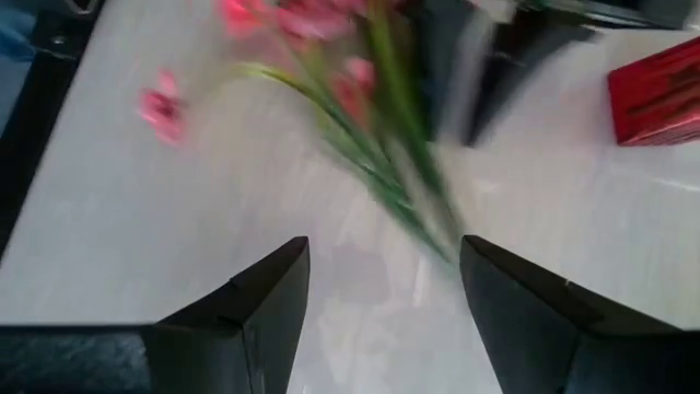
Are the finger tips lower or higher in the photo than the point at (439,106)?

Lower

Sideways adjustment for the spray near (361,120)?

Left 4 millimetres

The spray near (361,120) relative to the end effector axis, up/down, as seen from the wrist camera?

Up 24 millimetres

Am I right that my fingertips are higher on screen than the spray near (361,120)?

No

